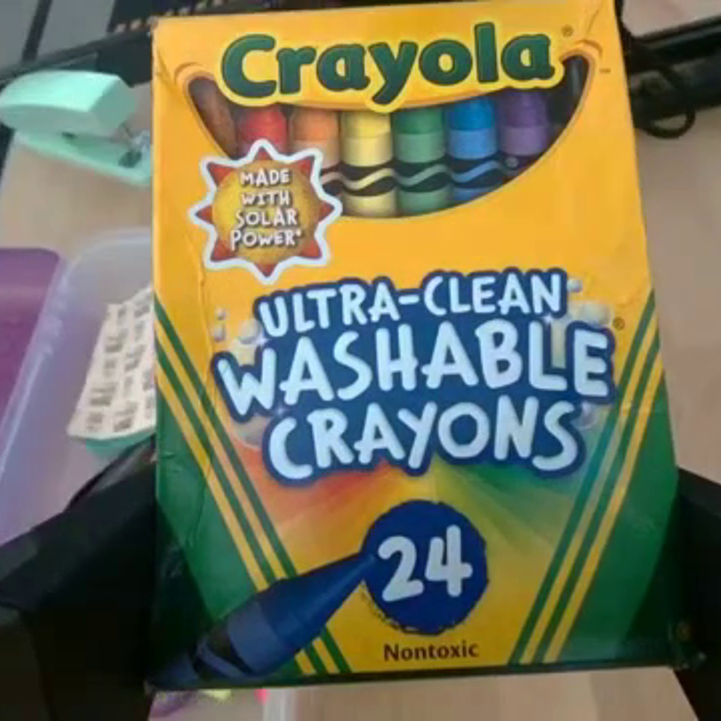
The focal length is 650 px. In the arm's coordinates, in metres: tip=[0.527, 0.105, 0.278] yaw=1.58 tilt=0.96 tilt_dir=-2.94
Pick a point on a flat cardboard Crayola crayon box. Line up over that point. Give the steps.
Flat cardboard Crayola crayon box: at (403, 341)
Going straight down, the gripper lands at: (407, 479)
Error right in the picture ≈ 0.006 m
Error up in the picture ≈ 0.007 m
Picture right, in the arm's axes = (cos(yaw), sin(yaw)) = (cos(1.58), sin(1.58)) = (-0.009, 1.000)
Picture up, in the arm's axes = (-sin(yaw), cos(yaw)) = (-1.000, -0.009)
Move = error right × picture right + error up × picture up = 0.006 × (-0.009, 1.000) + 0.007 × (-1.000, -0.009) = (-0.007, 0.006) m
Goal = tip + move = (0.527, 0.105) + (-0.007, 0.006) = (0.520, 0.111) m
Distance to move = √((-0.007)² + 0.006²) = 0.009 m
Lined up already (within 0.02 m)? 0.009 < 0.02, so yes
